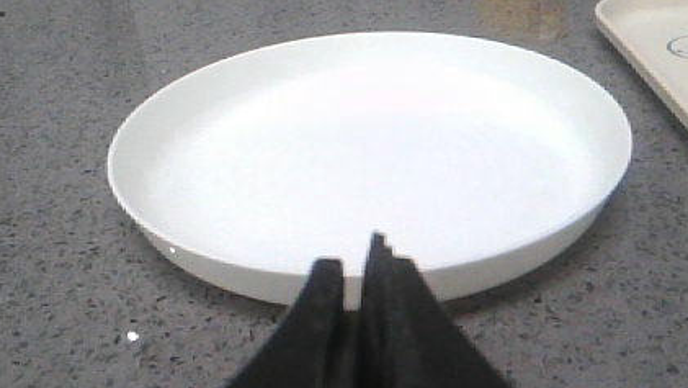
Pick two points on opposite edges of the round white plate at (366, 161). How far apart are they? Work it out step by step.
Actual size ≈ 16.9 cm
Opposite edges: (111, 187), (631, 150)
Apparent size = √((631 − 111)² + (187 − 150)²) = 521 px
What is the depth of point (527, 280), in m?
0.24
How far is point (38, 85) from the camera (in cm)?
39.4
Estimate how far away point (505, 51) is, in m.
0.35
